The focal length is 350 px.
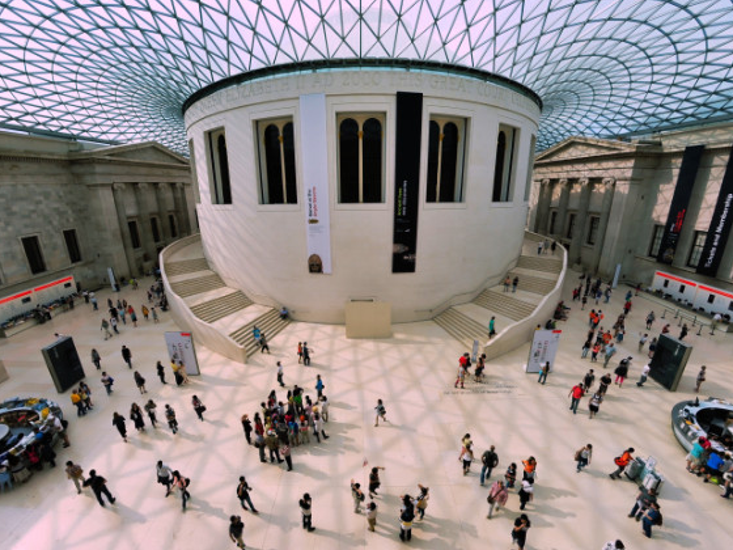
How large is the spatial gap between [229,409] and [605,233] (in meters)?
34.2

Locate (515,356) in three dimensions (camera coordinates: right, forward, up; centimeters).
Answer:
(759, 1775, -422)

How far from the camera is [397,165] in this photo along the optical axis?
64.2 ft

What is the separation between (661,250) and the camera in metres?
28.3

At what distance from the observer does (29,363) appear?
1712 centimetres

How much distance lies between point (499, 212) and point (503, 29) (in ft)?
37.3

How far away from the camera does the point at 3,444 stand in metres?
11.2

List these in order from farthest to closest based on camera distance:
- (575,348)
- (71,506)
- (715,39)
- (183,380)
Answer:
1. (715,39)
2. (575,348)
3. (183,380)
4. (71,506)

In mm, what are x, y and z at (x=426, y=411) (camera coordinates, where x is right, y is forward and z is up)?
(2307, 13397, -5351)

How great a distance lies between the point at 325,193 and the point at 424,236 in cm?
637

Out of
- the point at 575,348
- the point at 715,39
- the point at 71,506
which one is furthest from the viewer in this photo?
the point at 715,39

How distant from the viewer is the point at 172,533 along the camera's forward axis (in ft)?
28.8

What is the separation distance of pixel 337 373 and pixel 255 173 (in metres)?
12.8

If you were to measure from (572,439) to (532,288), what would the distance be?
43.4ft

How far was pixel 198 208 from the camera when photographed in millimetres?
26191

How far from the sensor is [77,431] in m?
12.4

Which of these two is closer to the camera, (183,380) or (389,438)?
(389,438)

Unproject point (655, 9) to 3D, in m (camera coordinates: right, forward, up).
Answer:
(16.77, 20.80, 15.38)

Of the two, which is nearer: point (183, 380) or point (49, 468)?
point (49, 468)

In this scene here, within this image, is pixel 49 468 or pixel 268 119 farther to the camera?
pixel 268 119

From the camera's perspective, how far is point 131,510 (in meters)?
9.45

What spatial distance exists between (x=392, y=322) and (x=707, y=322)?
19.9m

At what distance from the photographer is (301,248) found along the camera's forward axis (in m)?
20.7
